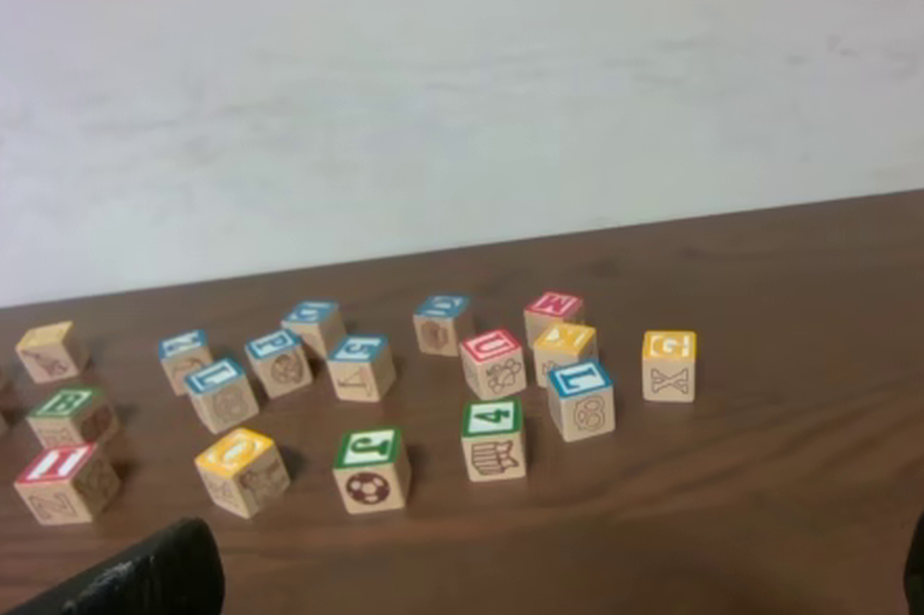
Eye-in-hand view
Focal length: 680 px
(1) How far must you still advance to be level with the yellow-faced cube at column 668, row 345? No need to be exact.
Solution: 29 centimetres or so.
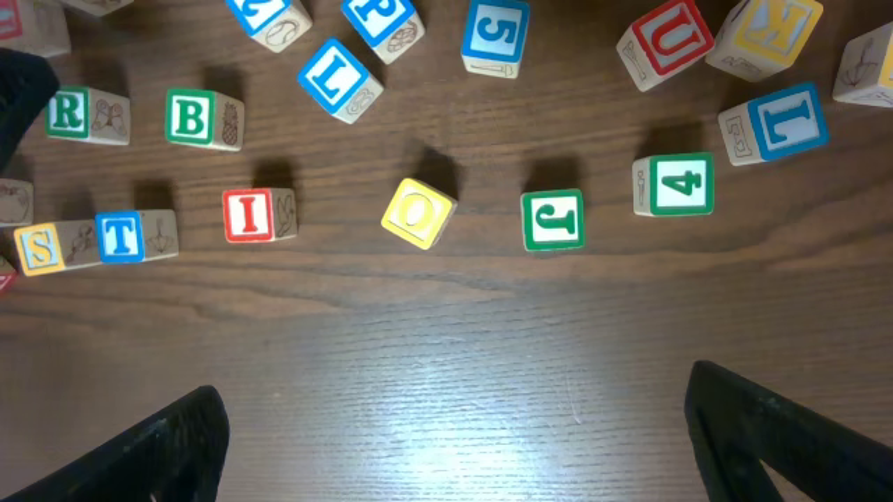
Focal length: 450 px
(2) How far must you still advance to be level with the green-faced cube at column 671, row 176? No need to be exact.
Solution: 15 centimetres or so.
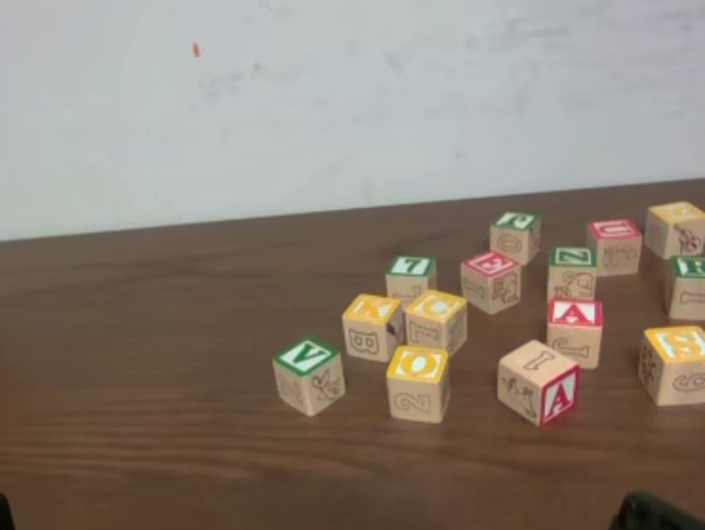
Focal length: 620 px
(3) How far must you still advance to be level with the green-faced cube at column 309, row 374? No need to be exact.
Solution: 23 centimetres or so.
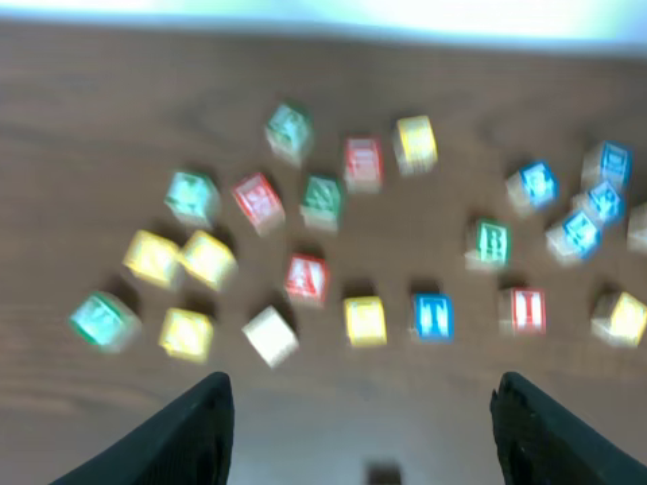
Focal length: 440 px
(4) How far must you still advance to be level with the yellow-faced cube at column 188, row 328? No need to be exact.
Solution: 20 centimetres or so.
